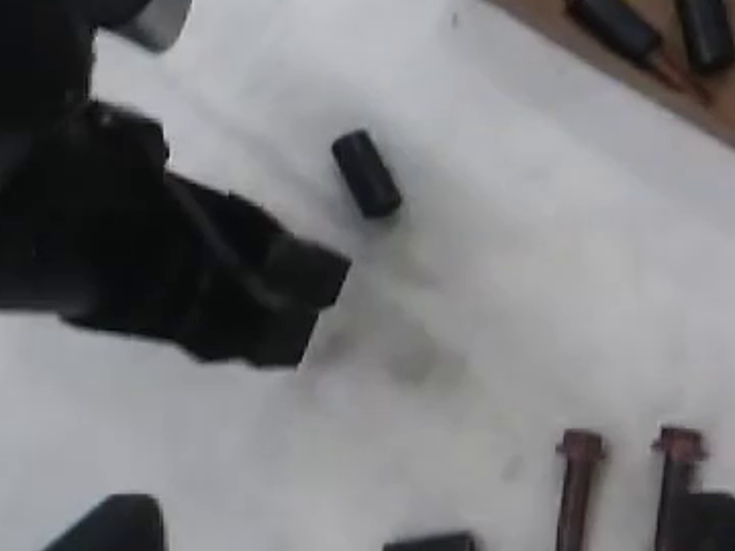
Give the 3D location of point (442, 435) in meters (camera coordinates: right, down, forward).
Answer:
(0.030, 0.064, 0.398)

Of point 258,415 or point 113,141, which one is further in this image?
point 258,415

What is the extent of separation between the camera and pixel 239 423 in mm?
421

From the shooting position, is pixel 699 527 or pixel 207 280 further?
pixel 207 280

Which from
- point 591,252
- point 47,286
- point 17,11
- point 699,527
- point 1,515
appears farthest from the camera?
point 1,515

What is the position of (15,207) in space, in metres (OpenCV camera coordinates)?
(-0.091, -0.018, 0.269)

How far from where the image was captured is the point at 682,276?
0.383 m

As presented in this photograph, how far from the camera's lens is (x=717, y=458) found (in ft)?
1.208

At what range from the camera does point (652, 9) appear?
40.3 centimetres

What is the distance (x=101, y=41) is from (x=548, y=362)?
25.0 cm

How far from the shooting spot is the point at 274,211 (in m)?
0.433

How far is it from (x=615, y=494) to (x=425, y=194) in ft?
0.465

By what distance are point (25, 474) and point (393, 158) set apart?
8.22 inches

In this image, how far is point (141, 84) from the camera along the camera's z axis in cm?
46.1

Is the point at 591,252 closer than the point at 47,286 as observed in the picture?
No

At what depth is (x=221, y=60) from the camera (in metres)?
0.452

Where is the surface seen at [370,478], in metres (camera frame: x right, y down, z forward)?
(0.001, 0.081, 0.403)

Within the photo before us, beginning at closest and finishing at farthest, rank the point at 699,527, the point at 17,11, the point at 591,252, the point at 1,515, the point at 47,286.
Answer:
the point at 699,527 → the point at 17,11 → the point at 47,286 → the point at 591,252 → the point at 1,515

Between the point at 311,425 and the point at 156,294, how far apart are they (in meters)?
0.126

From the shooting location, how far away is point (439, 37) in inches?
16.80

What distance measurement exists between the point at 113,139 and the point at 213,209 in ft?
0.116

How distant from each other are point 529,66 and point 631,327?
0.381ft

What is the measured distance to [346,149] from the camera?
0.412m
